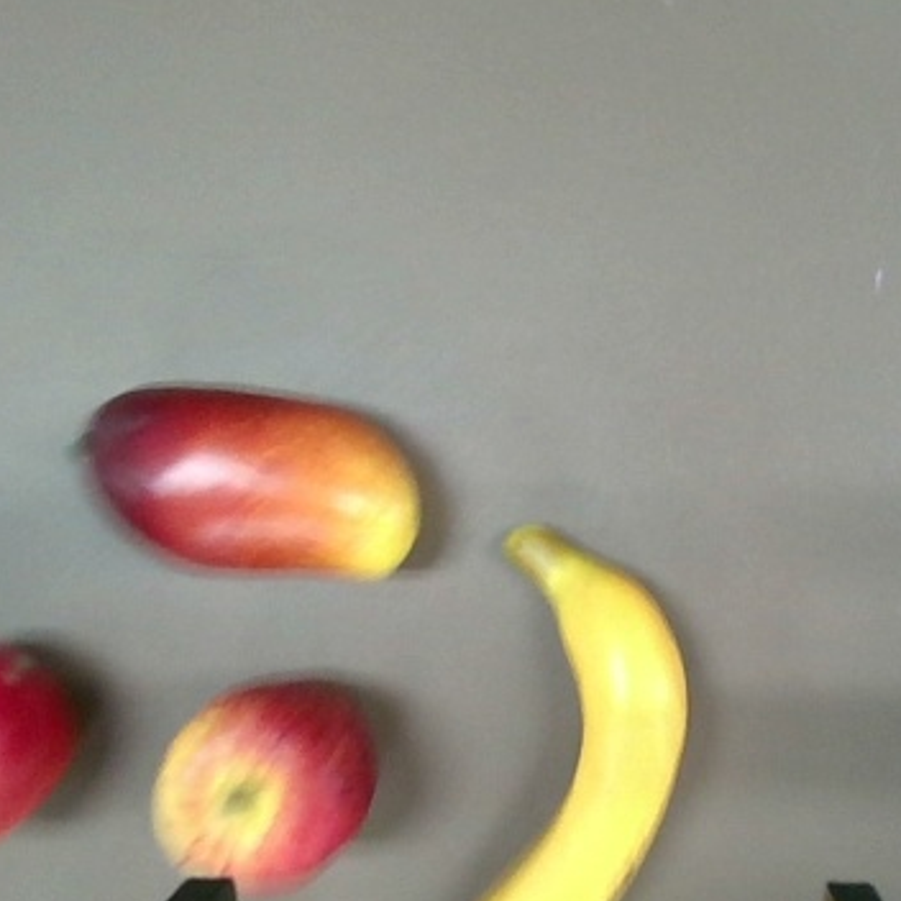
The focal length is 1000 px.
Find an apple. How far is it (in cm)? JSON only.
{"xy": [264, 781], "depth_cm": 32.9}
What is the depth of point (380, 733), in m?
0.390
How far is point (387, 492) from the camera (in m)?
0.345
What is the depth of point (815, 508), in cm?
37.1
